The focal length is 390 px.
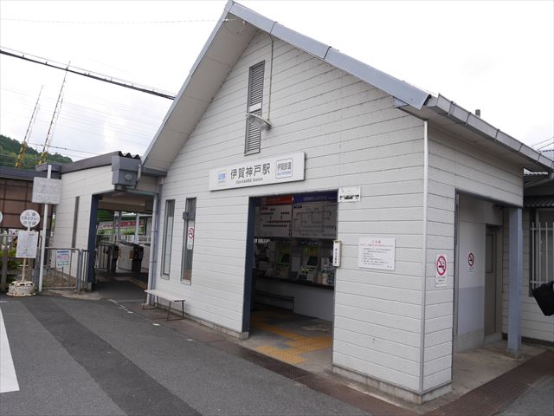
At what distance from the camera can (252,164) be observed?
24.1 feet

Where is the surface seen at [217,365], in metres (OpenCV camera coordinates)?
(-0.88, 2.34, 5.85)

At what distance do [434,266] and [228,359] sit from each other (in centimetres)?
342

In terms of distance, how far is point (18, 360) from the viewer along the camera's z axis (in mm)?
5535

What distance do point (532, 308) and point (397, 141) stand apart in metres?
5.22

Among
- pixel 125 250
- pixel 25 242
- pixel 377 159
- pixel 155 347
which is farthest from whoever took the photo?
pixel 125 250

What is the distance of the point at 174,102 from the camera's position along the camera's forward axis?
28.3 ft

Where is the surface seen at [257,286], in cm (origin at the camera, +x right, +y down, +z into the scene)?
(-56, 227, 1138)

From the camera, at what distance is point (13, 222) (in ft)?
47.7

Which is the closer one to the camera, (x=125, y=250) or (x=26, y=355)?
(x=26, y=355)

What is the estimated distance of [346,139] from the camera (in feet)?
18.8

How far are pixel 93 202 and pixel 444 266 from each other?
10.8 meters

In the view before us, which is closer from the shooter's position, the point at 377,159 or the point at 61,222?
the point at 377,159

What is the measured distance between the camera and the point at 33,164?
59781mm

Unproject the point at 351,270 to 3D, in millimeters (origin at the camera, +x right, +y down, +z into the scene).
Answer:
(1026, 870, 5453)

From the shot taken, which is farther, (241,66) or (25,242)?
(25,242)

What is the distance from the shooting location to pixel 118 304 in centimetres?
1030

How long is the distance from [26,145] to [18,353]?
63700mm

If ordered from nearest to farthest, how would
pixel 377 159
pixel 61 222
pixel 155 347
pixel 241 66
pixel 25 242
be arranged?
pixel 377 159 < pixel 155 347 < pixel 241 66 < pixel 25 242 < pixel 61 222

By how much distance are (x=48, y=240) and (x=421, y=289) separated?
16.8 meters

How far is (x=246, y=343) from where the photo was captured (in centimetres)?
714

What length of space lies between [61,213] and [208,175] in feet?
30.8

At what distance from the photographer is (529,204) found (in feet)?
25.5
